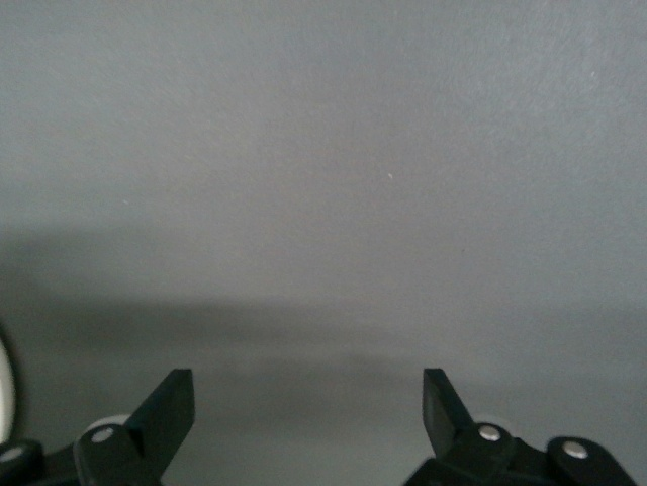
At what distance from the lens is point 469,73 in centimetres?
23.3

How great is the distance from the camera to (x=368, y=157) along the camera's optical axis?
24.5 centimetres

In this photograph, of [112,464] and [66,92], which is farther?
[66,92]

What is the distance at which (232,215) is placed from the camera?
0.260m

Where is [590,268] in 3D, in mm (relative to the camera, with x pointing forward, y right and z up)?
(238, 163, -15)

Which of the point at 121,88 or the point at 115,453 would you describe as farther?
the point at 121,88

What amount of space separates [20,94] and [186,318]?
0.628 ft

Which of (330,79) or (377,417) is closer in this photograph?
(330,79)

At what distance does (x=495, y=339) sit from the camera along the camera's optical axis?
250mm

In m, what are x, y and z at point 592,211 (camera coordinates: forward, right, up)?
(0.234, 0.161, 0.020)

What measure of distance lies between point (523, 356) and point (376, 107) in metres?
0.183

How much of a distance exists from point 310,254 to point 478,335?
0.120 meters

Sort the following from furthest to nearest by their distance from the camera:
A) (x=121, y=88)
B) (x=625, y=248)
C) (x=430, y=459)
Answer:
(x=121, y=88)
(x=625, y=248)
(x=430, y=459)

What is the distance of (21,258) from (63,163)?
7.7 centimetres

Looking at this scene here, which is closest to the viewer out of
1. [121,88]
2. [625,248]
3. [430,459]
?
[430,459]

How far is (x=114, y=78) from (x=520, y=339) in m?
0.315

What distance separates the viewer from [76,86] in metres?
0.262

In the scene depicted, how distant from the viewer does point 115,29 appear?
0.835ft

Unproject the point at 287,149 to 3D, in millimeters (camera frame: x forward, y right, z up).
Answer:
(251, -25, 61)

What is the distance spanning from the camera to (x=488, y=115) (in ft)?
0.769

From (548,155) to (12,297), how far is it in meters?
0.379

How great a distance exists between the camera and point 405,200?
0.246 metres

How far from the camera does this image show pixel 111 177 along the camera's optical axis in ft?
0.873
